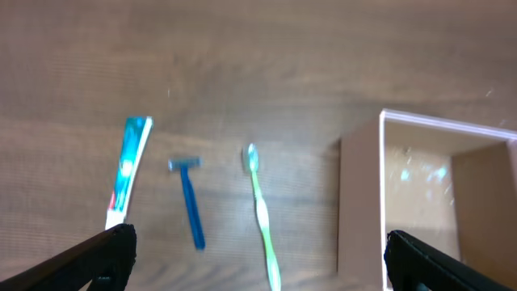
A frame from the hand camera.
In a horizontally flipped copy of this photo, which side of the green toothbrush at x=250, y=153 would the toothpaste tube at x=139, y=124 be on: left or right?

right

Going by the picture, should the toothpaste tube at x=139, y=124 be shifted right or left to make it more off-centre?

left

